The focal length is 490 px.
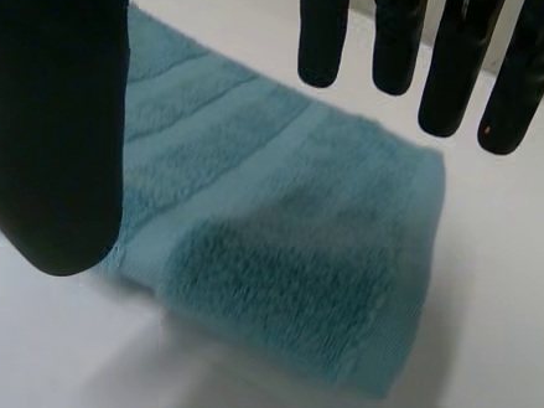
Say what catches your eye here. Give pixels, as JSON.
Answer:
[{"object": "towel", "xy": [293, 239]}]

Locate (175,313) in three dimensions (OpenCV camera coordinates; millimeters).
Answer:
(-46, 52, 237)

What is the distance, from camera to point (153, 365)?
0.721 ft

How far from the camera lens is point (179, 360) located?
0.22m

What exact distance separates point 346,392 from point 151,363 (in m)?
0.09

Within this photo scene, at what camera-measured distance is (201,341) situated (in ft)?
0.76

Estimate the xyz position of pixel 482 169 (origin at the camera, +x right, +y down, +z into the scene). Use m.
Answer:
(0.184, -0.030, 0.413)

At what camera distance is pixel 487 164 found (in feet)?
1.38

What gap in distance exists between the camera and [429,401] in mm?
238

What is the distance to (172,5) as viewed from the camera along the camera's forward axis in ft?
1.61

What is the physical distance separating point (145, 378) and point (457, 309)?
0.19 meters

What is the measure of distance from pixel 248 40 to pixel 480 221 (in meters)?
0.28

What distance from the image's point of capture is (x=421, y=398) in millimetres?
238

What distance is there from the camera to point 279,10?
1.828 feet

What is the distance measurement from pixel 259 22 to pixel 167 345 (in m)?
0.39
